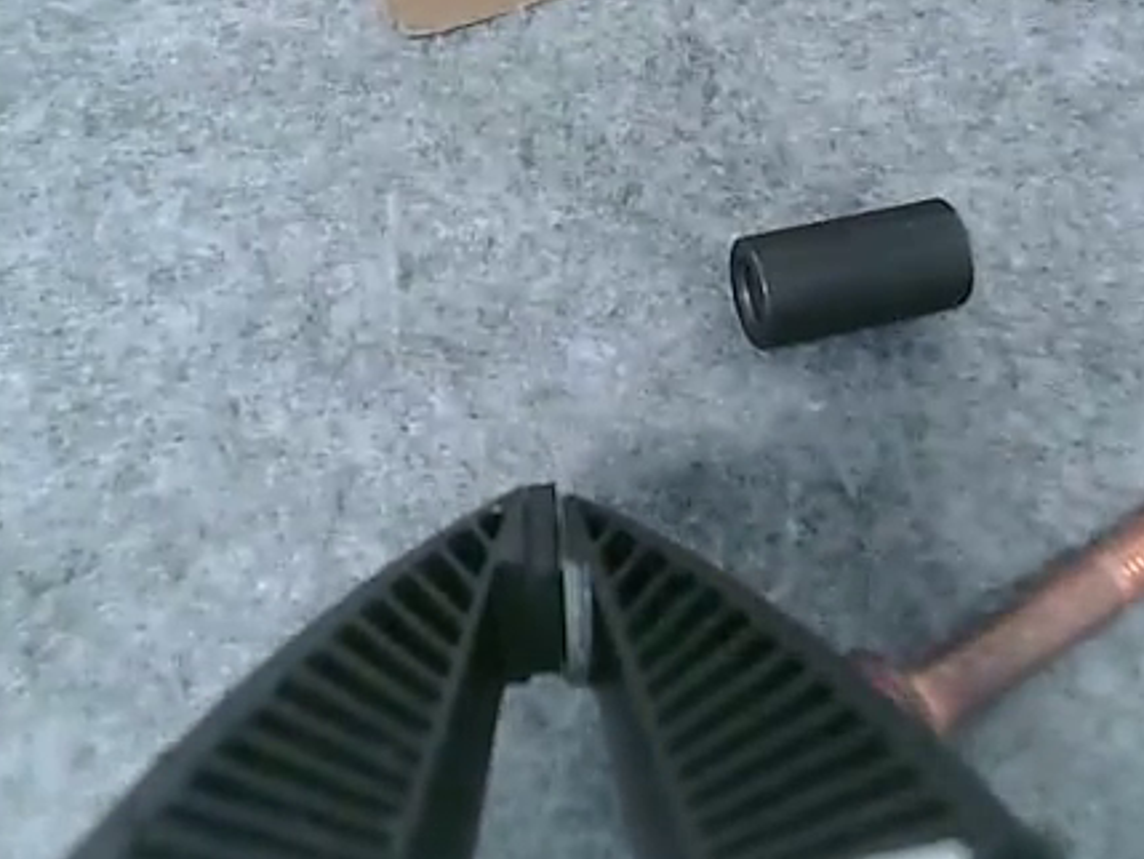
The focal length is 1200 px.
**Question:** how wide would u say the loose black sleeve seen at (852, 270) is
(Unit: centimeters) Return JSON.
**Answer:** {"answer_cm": 1.8}

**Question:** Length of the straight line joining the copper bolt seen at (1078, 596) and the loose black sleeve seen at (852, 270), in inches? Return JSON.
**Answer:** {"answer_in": 2.2}

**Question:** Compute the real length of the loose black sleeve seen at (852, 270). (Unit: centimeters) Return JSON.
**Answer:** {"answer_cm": 3.7}

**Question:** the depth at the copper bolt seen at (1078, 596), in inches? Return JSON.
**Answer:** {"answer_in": 6.6}

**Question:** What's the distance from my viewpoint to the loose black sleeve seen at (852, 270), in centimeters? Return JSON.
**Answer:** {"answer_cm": 18.2}

